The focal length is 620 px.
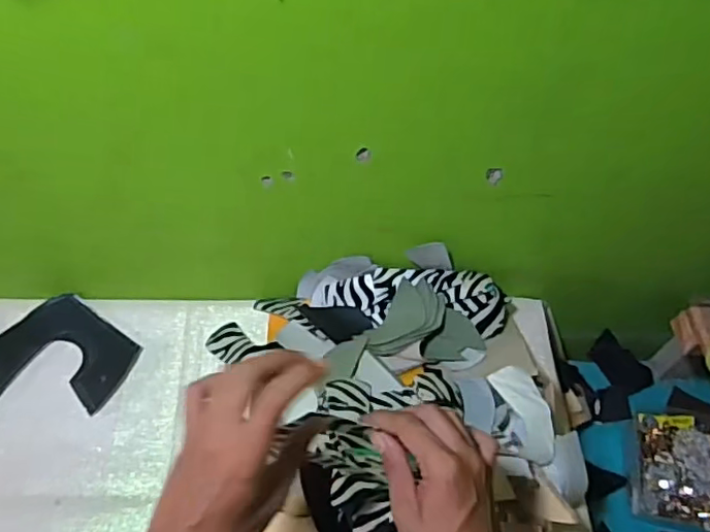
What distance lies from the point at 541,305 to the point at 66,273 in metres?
0.676

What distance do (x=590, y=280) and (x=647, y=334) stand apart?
0.422 ft

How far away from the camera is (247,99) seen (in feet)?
2.080

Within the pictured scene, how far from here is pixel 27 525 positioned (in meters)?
0.731

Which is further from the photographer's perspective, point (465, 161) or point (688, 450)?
point (688, 450)

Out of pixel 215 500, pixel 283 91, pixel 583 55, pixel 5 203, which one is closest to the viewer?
pixel 215 500

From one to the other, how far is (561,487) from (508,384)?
0.393 feet

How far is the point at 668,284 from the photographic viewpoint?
3.144 feet

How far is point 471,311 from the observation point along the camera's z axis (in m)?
0.820

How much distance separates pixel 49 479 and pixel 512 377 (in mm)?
577

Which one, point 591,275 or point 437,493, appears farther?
point 591,275

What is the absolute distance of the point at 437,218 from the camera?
763 millimetres

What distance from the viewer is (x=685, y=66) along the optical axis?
0.599m

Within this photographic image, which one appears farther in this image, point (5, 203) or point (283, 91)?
point (5, 203)

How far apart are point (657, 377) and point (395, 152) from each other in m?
0.638

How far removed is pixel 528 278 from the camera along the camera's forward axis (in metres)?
0.876

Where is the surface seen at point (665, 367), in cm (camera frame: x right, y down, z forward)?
(50.3, 16.5, 101.6)

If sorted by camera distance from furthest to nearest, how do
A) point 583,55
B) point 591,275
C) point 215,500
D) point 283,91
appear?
point 591,275
point 283,91
point 583,55
point 215,500

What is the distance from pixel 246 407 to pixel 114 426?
505mm

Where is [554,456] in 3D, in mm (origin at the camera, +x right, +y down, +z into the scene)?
(216, 206, 677)

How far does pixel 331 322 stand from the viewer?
0.829 meters

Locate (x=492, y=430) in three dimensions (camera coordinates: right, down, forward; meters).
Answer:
(0.149, 0.179, 0.677)

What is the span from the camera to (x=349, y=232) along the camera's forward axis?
801mm
